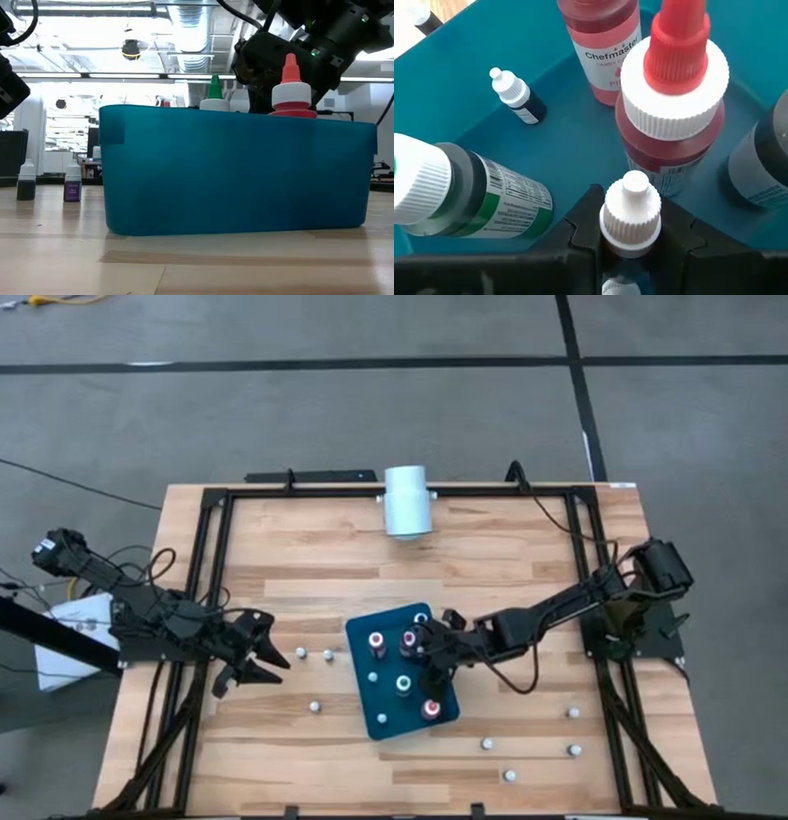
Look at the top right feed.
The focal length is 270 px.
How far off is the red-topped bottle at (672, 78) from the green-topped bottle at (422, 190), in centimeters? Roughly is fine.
About 8 centimeters, straight-line.
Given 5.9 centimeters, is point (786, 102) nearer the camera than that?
No
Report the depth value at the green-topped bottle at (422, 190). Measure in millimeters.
About 79 millimeters from the camera.
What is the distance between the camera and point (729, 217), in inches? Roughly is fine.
5 inches or so.
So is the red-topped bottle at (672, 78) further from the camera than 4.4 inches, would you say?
No
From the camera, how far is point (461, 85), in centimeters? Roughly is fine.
The camera is 18 centimeters from point (461, 85).
